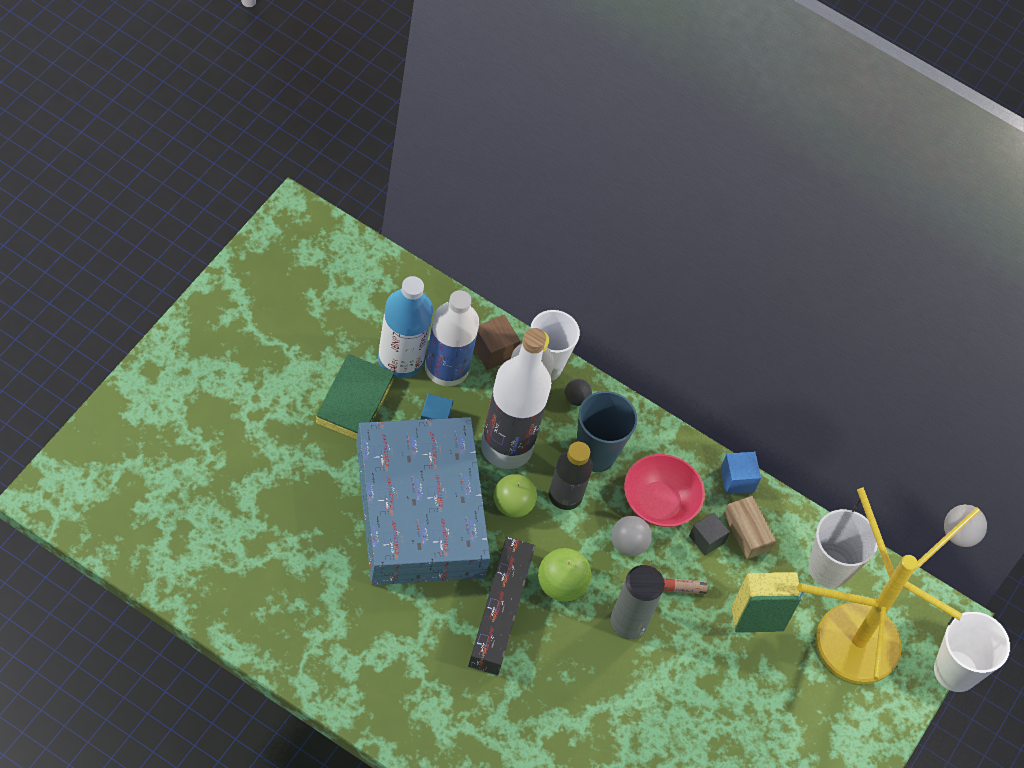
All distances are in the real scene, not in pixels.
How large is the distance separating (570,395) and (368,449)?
1.049 ft

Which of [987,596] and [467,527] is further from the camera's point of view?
[987,596]

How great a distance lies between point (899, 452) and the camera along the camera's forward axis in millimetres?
3730

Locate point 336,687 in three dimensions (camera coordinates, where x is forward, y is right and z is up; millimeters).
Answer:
(3078, -236, -408)

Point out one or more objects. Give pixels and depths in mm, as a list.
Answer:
- can (637, 601): 3064 mm
- sponge (354, 396): 3279 mm

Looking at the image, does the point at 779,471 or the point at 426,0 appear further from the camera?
the point at 779,471

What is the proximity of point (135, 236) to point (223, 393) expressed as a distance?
0.943 metres

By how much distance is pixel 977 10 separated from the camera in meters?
4.673

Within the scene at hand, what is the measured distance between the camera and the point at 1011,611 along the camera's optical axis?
3.984 metres

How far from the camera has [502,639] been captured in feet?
10.184

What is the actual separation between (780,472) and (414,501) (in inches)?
39.69

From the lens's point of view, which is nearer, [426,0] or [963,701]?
[426,0]

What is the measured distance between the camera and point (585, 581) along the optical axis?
10.322 feet

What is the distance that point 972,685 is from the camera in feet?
10.089

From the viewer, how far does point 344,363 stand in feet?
10.843

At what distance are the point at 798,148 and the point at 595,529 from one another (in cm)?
62.7

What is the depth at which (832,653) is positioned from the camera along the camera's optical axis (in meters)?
3.182

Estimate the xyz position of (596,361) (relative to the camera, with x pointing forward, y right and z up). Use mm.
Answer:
(4049, 149, 40)
